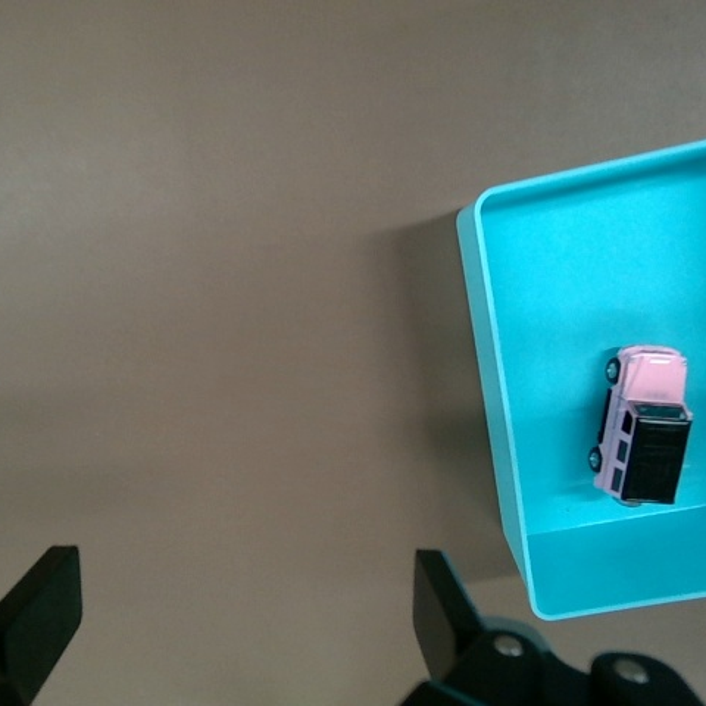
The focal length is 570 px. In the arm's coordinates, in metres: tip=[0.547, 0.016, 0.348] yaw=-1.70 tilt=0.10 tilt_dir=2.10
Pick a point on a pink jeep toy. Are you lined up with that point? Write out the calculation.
Pink jeep toy: pixel (637, 455)
Spot straight below the gripper: (304, 353)
Error right in the picture: about 0.260 m
Error up in the picture: about -0.070 m
Picture right, in the arm's axes = (cos(yaw), sin(yaw)) = (cos(-1.70), sin(-1.70)) = (-0.129, -0.992)
Picture up, in the arm's axes = (-sin(yaw), cos(yaw)) = (0.992, -0.129)
Move = error right * picture right + error up * picture up = 0.260 * (-0.129, -0.992) + (-0.070) * (0.992, -0.129) = (-0.103, -0.249) m
New position = tip + move = (0.547, 0.016) + (-0.103, -0.249) = (0.444, -0.233) m
Distance to move = sqrt((-0.103)^2 + (-0.249)^2) = 0.269 m
Lined up (within 0.02 m)? 0.269 >= 0.02, so no
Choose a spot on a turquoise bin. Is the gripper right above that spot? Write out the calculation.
Turquoise bin: pixel (589, 261)
Spot straight below the gripper: (304, 353)
Error right in the picture: about 0.241 m
Error up in the picture: about 0.078 m
Picture right, in the arm's axes = (cos(yaw), sin(yaw)) = (cos(-1.70), sin(-1.70)) = (-0.129, -0.992)
Picture up, in the arm's axes = (-sin(yaw), cos(yaw)) = (0.992, -0.129)
Move = error right * picture right + error up * picture up = 0.241 * (-0.129, -0.992) + 0.078 * (0.992, -0.129) = (0.046, -0.249) m
New position = tip + move = (0.547, 0.016) + (0.046, -0.249) = (0.593, -0.233) m
Distance to move = sqrt(0.046^2 + (-0.249)^2) = 0.253 m
Lined up (within 0.02 m)? 0.253 >= 0.02, so no
